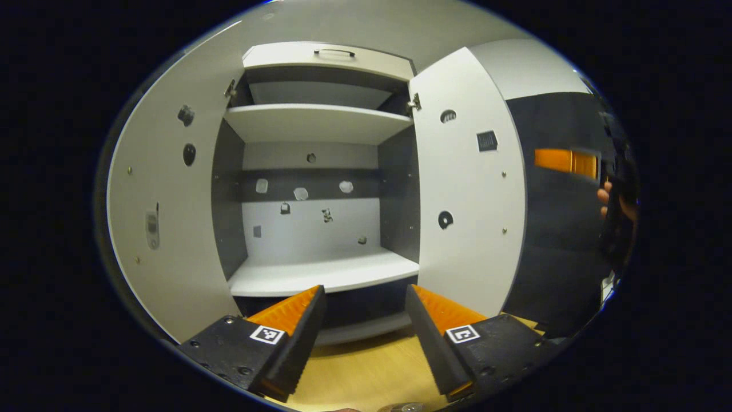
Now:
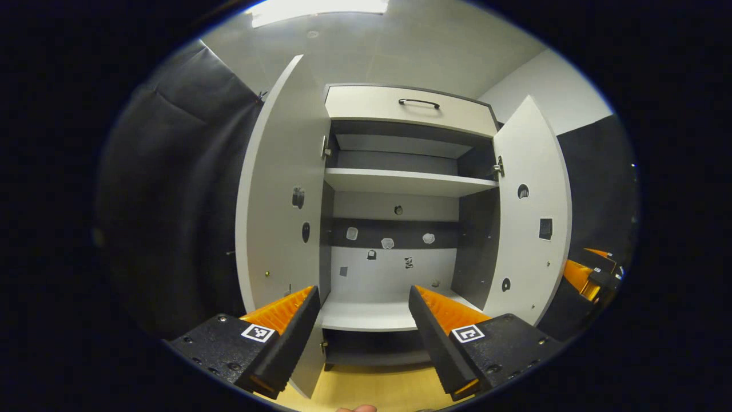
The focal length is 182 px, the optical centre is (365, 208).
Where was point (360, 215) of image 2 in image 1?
[271, 166]
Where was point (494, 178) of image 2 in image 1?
[409, 115]
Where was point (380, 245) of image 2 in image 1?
[292, 196]
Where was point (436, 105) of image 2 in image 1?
[351, 53]
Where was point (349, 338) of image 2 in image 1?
hidden
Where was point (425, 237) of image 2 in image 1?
[342, 185]
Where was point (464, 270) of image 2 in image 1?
[390, 220]
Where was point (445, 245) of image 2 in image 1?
[365, 194]
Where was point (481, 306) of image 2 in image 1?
[417, 258]
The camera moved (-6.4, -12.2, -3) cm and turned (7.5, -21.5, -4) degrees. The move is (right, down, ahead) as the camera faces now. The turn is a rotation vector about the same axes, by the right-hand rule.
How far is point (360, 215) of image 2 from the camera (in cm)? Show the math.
Same point in image 1: (271, 166)
Lens distortion: too large to triangulate
Depth ~ 66.0 cm
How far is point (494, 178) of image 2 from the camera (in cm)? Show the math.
Same point in image 1: (409, 115)
Lens distortion: too large to triangulate
Depth ~ 41.8 cm
